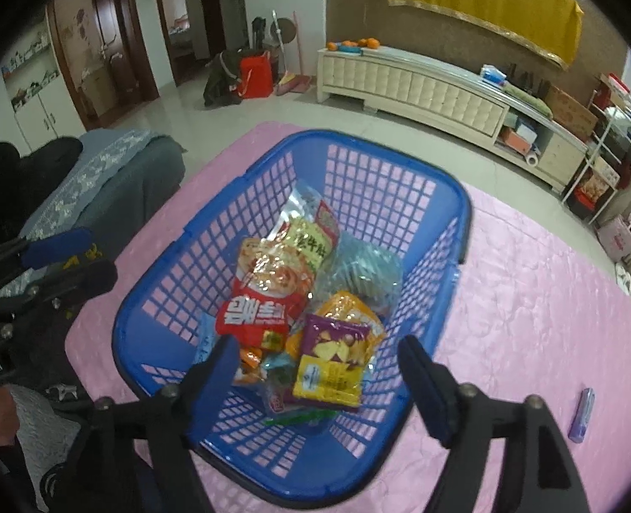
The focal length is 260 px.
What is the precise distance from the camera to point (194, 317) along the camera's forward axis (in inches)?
7.24

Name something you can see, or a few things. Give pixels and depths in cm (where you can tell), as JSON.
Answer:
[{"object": "blue plastic basket", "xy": [439, 253]}, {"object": "red packet", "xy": [260, 304], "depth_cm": 18.5}, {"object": "small purple packet", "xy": [583, 414]}, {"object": "pink cloth", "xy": [528, 321], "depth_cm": 23.8}]

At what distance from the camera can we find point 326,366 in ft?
0.558

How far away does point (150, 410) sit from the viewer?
5.7 cm

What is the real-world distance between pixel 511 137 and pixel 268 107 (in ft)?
4.885

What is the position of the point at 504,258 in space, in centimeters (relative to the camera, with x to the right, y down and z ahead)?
(26.3, -0.1, 29.0)

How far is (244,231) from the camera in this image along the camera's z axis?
0.209 meters

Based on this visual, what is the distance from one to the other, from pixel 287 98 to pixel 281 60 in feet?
1.297

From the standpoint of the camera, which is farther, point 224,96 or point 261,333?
point 224,96

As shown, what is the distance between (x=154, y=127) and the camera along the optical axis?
4.938 ft

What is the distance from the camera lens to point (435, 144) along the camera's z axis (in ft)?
3.928

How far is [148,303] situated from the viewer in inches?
5.80

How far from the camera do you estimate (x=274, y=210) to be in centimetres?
23.6

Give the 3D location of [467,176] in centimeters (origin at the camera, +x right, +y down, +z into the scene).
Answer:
(73.5, -40.2, 105.9)

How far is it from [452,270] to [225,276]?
0.170m

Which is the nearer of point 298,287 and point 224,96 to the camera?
point 298,287

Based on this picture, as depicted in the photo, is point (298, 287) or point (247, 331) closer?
point (247, 331)

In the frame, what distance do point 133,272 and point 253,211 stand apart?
221 millimetres
